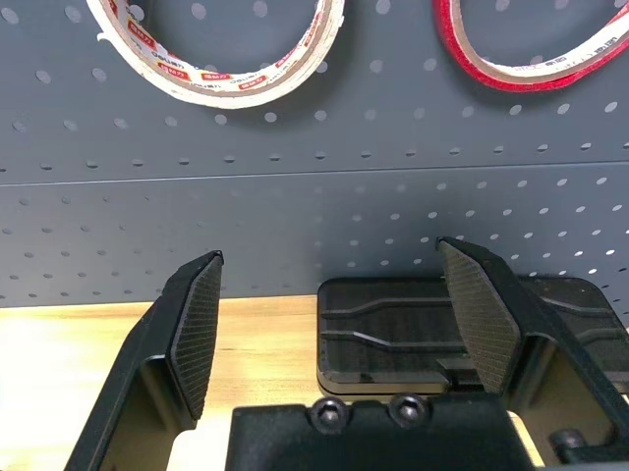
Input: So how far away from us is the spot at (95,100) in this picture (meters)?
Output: 0.188
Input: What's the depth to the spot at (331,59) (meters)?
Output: 0.183
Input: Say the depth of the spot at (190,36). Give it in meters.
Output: 0.165
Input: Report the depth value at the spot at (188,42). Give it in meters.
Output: 0.167
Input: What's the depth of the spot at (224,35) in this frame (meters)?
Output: 0.166
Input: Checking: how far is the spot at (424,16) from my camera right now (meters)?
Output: 0.170
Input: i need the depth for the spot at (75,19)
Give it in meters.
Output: 0.158
